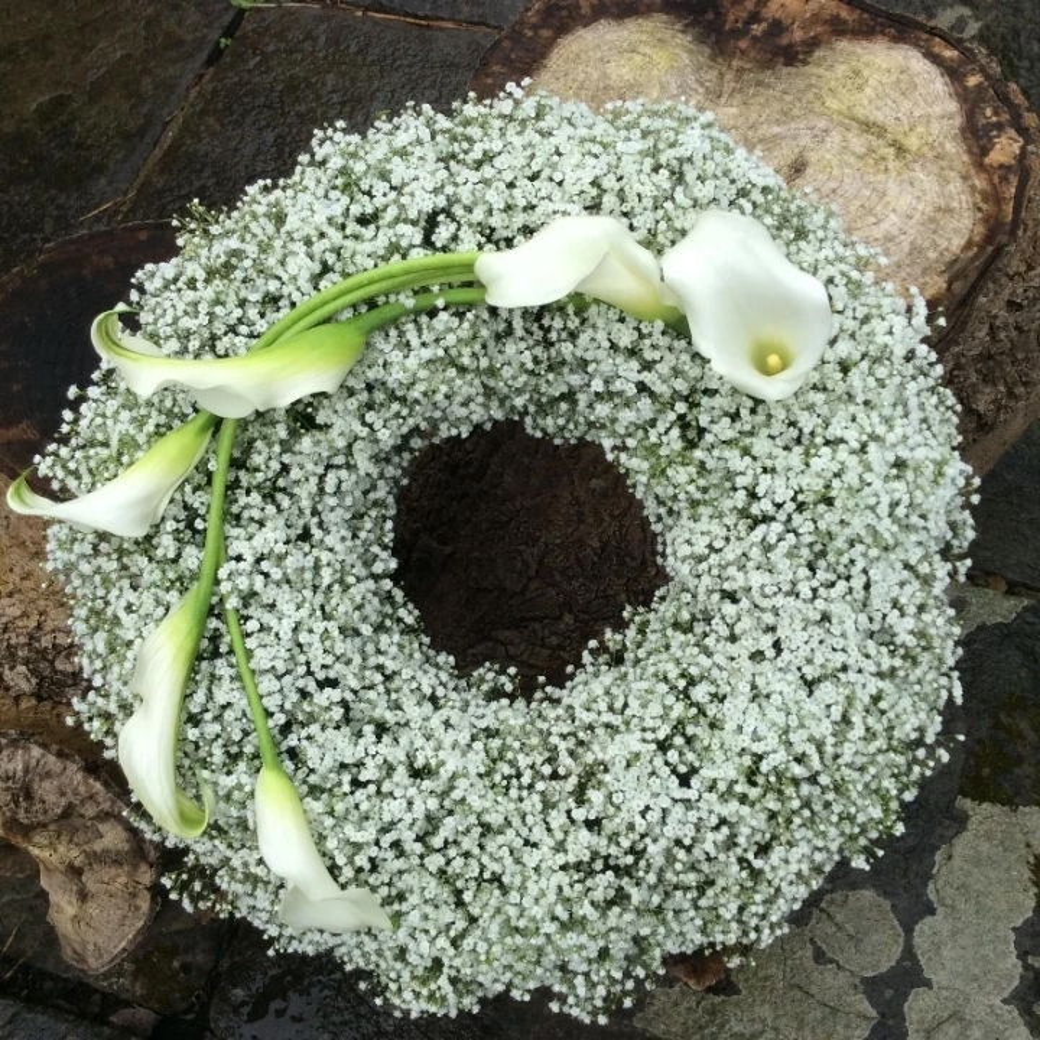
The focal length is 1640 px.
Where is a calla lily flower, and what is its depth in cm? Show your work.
Location: (236, 373)
Edges: (94, 347), (348, 370)
Span in the image = sqrt((348 - 94)^2 + (370 - 347)^2) = 255 px
Physical span: about 11.7 cm
Depth = focal length * physical span / span in the image = 1640 * 11.7 / 255 = 75.2 cm
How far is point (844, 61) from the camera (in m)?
0.880
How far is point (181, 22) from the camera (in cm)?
119.4
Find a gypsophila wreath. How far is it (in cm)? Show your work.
Location: (344, 652)
Edges: (91, 731), (936, 370)
Span in the image = sqrt((936 - 91)^2 + (731 - 370)^2) = 919 px
Physical span: about 46.1 cm
Depth = focal length * physical span / span in the image = 1640 * 46.1 / 919 = 82.3 cm
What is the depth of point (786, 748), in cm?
82.2
